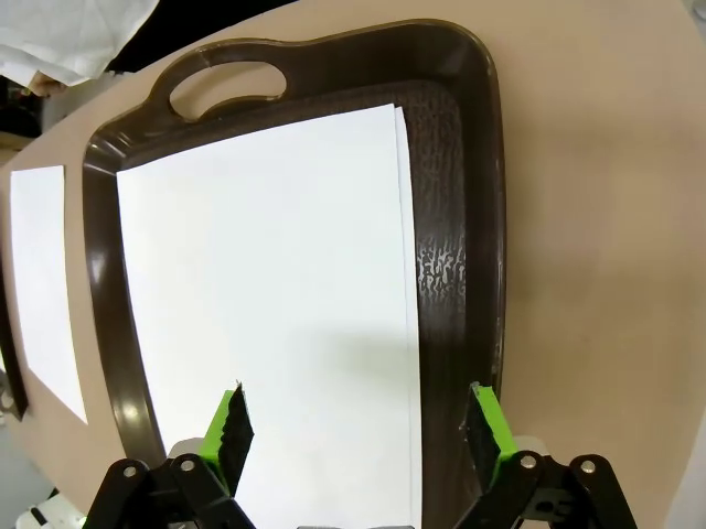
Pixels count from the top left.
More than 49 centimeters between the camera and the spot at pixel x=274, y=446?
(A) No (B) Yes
A
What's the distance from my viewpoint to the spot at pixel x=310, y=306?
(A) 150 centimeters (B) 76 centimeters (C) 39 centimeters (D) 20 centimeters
D
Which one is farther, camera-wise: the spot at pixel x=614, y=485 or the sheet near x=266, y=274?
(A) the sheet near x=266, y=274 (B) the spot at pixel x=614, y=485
A
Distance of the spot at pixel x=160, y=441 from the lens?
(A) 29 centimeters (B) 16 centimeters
A
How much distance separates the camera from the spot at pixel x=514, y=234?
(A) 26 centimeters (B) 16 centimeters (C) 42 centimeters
B
